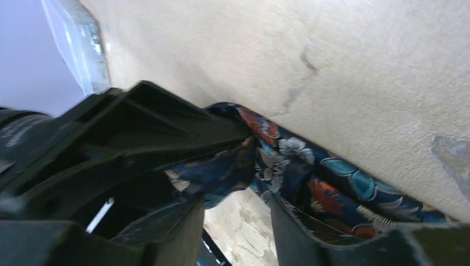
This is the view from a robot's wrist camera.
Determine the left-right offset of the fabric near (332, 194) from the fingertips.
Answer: Right 0.048 m
